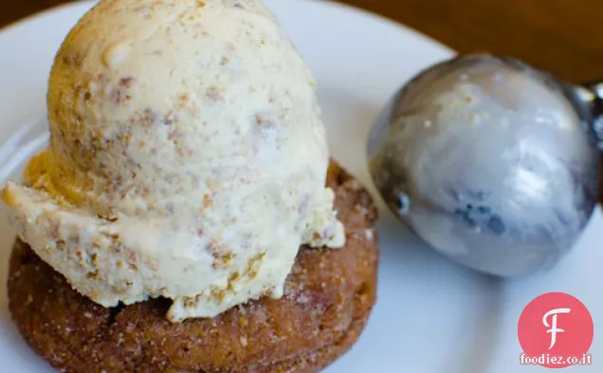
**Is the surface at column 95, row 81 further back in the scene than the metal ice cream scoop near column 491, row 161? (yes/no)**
no

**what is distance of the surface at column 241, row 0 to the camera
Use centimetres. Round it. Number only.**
22

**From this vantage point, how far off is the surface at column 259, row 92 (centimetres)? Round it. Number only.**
21

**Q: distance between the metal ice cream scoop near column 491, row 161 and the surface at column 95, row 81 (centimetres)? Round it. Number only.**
9

